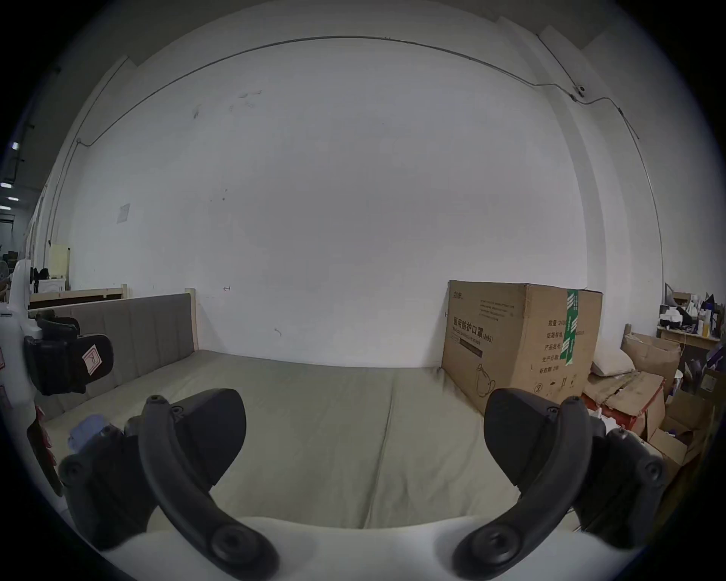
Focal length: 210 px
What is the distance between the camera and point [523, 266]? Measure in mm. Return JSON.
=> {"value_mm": 1122}
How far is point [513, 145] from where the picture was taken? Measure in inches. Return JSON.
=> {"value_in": 41.7}
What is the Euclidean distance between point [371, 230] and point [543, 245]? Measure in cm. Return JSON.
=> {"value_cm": 119.4}
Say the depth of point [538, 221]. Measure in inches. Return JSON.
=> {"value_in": 43.4}
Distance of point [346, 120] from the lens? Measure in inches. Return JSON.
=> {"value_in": 40.9}
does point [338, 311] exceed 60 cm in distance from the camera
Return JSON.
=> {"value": true}
